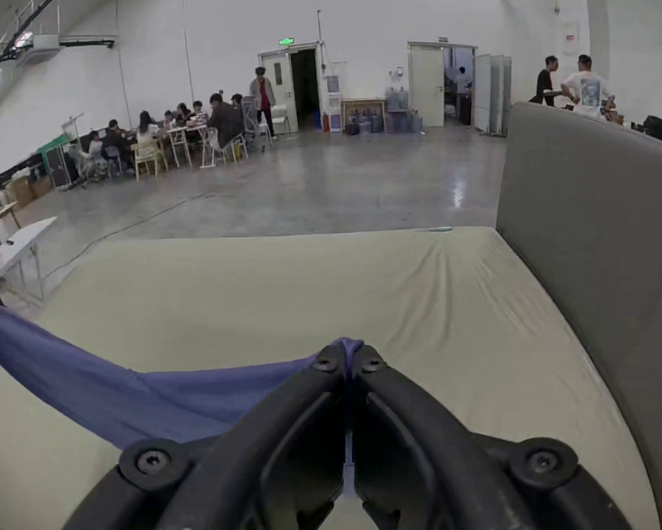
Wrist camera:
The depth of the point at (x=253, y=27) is 4.67 m.
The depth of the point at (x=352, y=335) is 0.68 m.
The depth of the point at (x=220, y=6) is 4.29 m.
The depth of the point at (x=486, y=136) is 4.95 m.
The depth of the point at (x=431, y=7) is 4.10 m.
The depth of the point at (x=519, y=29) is 3.98 m.
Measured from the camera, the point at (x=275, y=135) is 6.14 m away.
